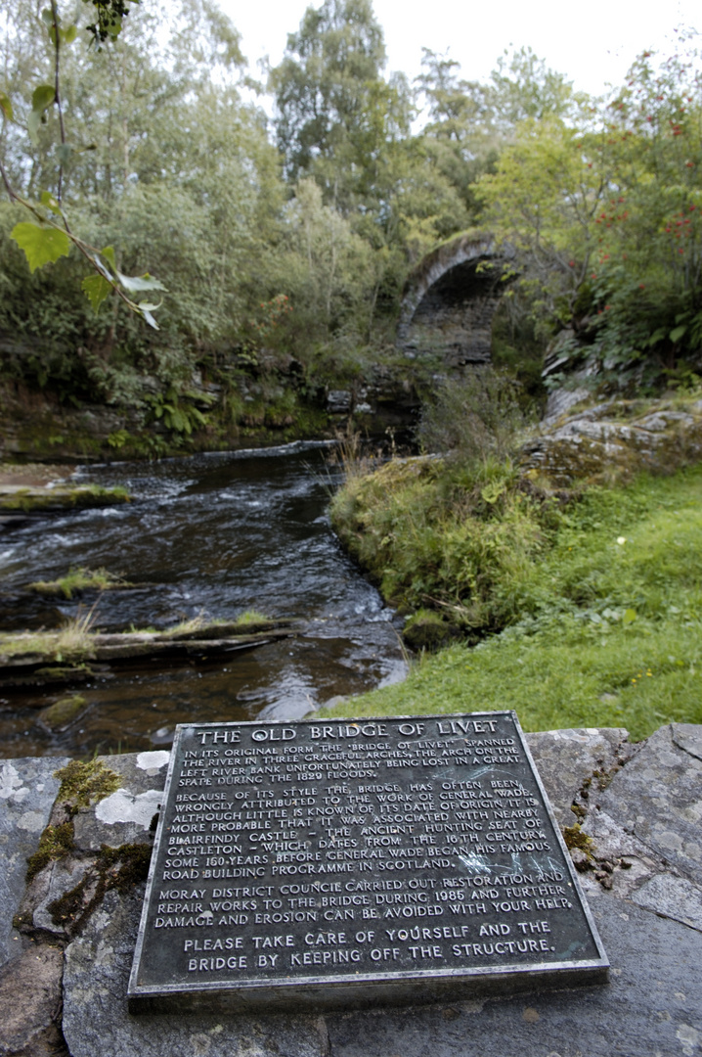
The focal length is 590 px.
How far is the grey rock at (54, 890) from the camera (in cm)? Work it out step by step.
Endpoints: (94, 854), (20, 932)
Actual size ≈ 36.3 cm
Size in pixels = √((94 − 20)² + (932 − 854)²) = 108 px
Depth = focal length × actual size ÷ size in pixels = 590 × 36.3 ÷ 108 = 198.3 cm
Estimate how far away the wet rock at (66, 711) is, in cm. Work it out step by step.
Endpoints: (42, 726), (85, 699)
Actual size ≈ 35.4 cm
Size in pixels = √((85 − 42)² + (726 − 699)²) = 51 px
Depth = focal length × actual size ÷ size in pixels = 590 × 35.4 ÷ 51 = 409.5 cm
